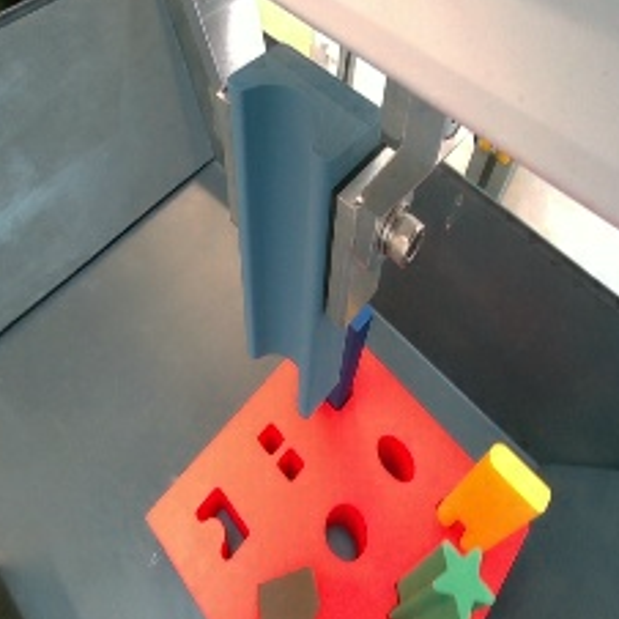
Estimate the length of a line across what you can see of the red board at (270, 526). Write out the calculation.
True size: about 22.9 cm
Edge pixels: (158, 537), (434, 512)
Size in pixels = sqrt((434 - 158)^2 + (537 - 512)^2) = 277 px
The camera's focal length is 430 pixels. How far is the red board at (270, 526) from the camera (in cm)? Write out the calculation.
Distance from the camera = focal length * true size / size in pixels = 430 * 22.9 / 277 = 35.5 cm
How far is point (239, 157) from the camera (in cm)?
13.1
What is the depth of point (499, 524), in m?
0.300
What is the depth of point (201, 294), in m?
0.506
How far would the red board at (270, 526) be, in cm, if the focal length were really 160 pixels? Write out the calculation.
Distance from the camera = focal length * true size / size in pixels = 160 * 22.9 / 277 = 13.2 cm
